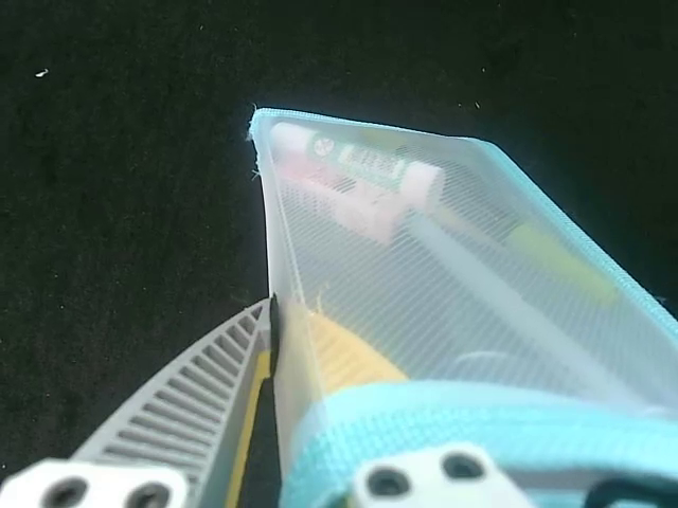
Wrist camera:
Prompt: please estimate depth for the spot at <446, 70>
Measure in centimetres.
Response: 26.5 cm

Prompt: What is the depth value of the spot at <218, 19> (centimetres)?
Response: 26.0 cm

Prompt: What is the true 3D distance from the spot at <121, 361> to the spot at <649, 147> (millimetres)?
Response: 313 mm

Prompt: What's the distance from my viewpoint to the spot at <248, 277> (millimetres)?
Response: 261 mm

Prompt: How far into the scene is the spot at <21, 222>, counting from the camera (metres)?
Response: 0.253 m

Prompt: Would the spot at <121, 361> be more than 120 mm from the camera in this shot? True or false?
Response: True

